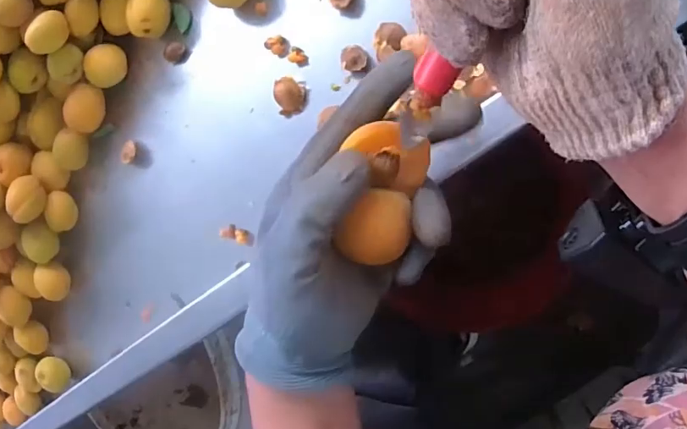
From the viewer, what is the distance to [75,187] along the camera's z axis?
488 mm

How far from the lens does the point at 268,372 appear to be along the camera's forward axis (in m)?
0.256

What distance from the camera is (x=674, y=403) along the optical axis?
0.701 ft

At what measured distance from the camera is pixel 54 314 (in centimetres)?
51.3

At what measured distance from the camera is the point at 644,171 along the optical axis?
0.570 feet

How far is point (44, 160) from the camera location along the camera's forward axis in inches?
17.59
